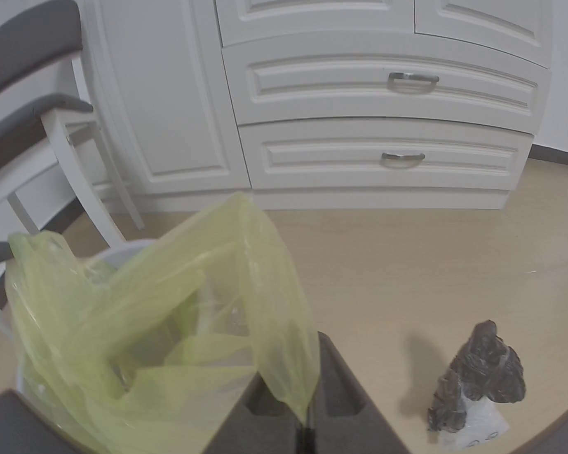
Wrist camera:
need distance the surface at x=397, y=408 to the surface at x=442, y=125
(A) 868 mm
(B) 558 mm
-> B
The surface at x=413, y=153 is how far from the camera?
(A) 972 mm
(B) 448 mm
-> B
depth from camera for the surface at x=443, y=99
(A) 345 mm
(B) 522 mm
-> A
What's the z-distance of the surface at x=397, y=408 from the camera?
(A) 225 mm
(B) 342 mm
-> A
